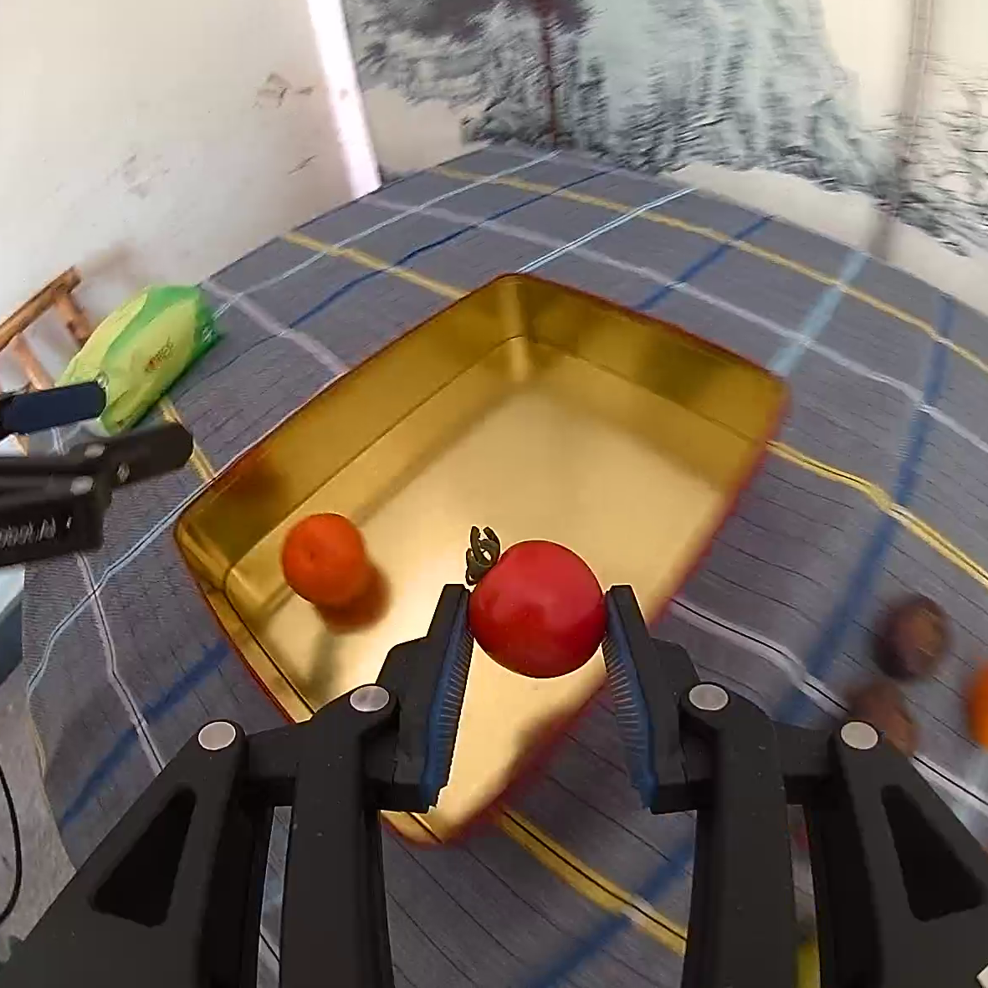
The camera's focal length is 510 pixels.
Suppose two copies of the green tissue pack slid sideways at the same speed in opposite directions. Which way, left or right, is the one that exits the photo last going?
right
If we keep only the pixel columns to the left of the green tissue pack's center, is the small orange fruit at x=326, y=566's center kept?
no
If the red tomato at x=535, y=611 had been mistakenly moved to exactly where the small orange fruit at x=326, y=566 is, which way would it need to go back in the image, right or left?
right
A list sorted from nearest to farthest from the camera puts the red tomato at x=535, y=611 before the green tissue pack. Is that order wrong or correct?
correct
